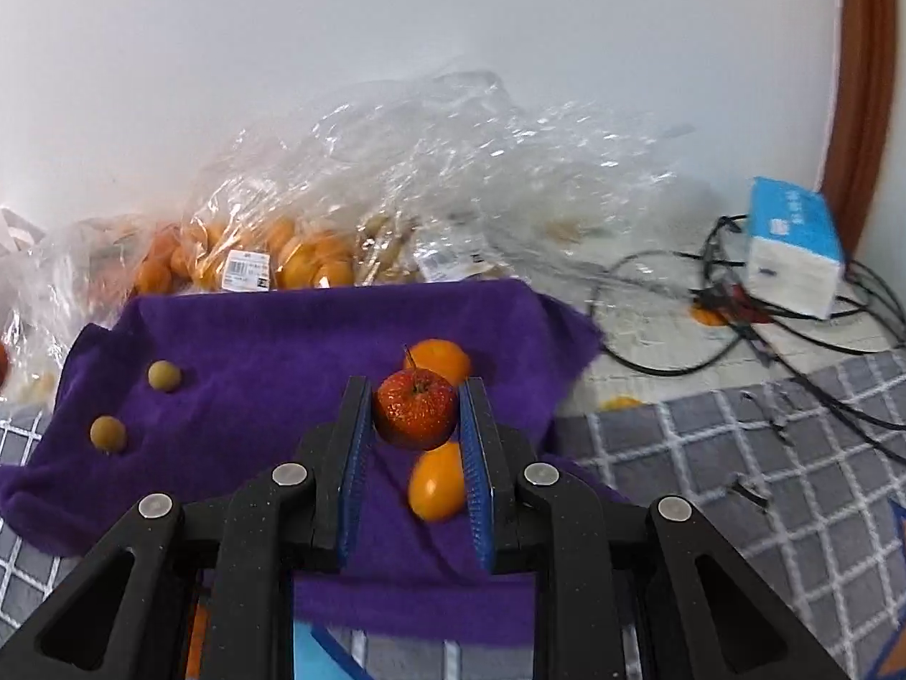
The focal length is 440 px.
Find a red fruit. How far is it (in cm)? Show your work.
Pixel: (416, 403)
Edge pixels: (415, 368), (415, 449)
Size in pixels = 449 - 368 = 81 px
Actual size ≈ 2.2 cm
Depth = focal length * actual size / size in pixels = 440 * 2.2 / 81 = 12.0 cm
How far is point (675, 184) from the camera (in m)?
0.39
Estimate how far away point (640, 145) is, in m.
0.29
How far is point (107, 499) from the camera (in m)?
0.21
